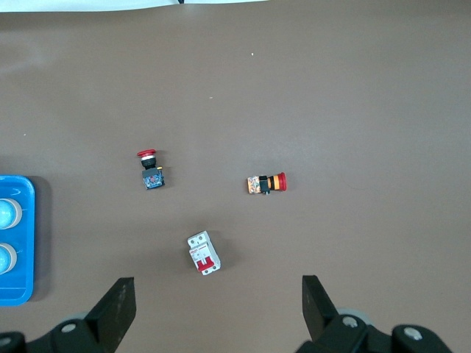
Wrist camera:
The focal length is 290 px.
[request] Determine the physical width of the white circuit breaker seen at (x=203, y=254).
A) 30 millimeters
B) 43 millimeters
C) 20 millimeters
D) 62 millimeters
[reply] B
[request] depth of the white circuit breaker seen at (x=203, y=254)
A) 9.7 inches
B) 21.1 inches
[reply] B
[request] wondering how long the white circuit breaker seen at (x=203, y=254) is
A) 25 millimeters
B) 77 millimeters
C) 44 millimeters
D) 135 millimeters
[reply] B
